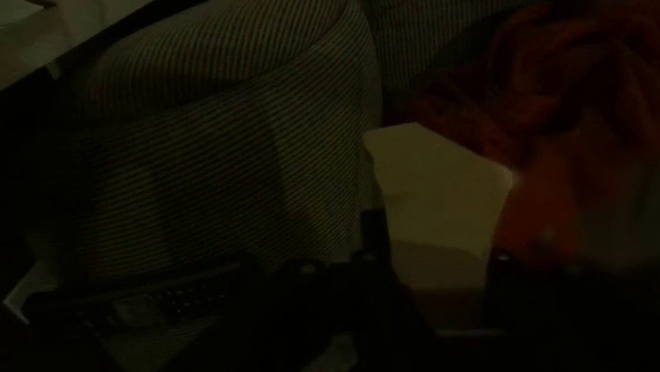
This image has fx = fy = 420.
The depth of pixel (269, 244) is 0.361 meters.
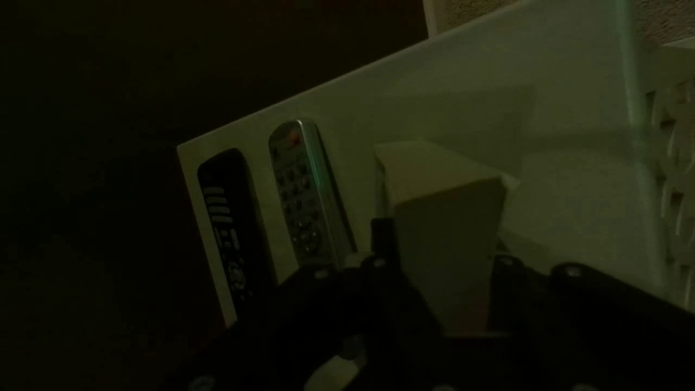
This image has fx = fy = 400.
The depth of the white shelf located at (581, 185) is 0.166 meters.
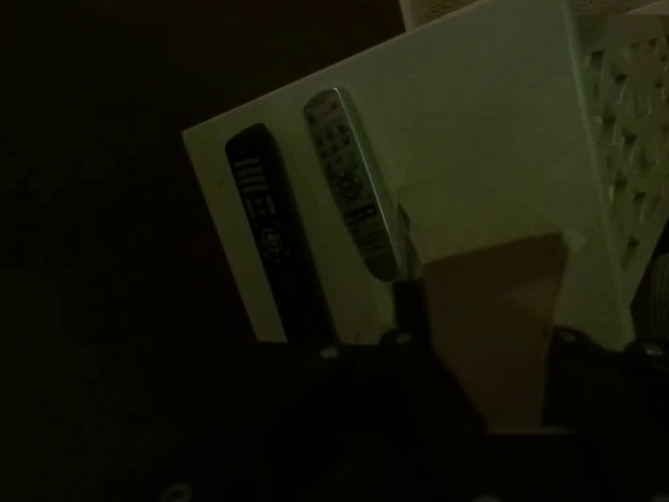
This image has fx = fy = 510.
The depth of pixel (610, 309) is 0.348 meters.
